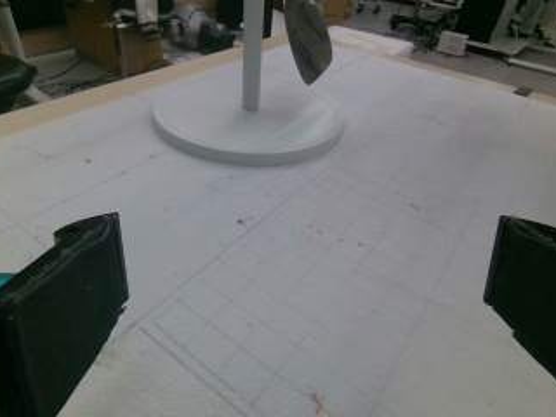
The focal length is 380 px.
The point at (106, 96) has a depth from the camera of 436mm.
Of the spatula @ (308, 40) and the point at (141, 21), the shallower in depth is the spatula @ (308, 40).
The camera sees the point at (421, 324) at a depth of 228mm.
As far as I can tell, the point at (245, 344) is 205mm from the camera.
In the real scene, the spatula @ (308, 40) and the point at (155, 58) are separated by 2074mm, point to point.
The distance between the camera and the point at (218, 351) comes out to 201mm.
